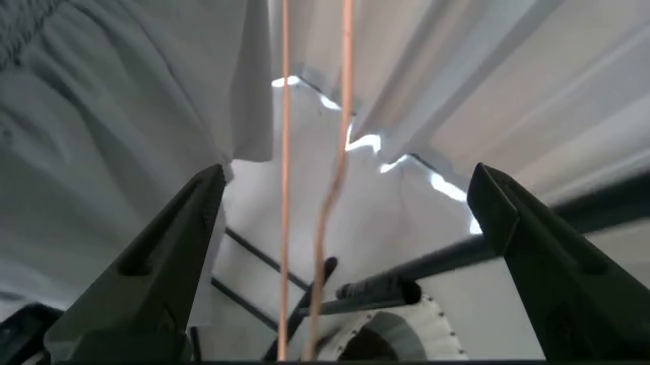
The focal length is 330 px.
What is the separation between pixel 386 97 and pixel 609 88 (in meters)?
0.58

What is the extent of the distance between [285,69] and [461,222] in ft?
2.97

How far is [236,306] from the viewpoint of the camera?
980 mm

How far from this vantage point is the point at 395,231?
1.22 meters

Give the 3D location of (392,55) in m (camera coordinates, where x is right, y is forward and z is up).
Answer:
(0.205, 0.981, 0.383)

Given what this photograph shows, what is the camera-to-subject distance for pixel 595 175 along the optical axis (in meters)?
0.89

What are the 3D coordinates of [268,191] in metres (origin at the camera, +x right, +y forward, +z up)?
(-0.191, 1.125, -0.030)

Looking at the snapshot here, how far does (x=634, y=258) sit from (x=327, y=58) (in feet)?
3.82

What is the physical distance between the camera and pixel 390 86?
105.8 centimetres

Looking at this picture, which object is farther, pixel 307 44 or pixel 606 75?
pixel 307 44

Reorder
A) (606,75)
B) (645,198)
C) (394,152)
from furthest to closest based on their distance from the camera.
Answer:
(394,152) → (606,75) → (645,198)

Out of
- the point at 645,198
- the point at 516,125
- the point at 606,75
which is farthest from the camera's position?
the point at 516,125

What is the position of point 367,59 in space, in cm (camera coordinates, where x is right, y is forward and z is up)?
(13.6, 104.2, 39.4)

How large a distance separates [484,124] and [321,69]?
584mm

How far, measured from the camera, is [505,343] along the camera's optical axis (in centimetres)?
117.8

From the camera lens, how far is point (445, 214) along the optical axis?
1.28 metres

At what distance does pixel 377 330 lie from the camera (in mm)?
855

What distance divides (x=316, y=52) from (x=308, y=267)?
2.405ft

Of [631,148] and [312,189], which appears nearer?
[631,148]

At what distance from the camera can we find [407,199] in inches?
50.07

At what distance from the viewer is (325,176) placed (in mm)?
1214

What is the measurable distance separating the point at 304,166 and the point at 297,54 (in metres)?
0.40

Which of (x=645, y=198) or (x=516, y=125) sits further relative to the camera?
(x=516, y=125)
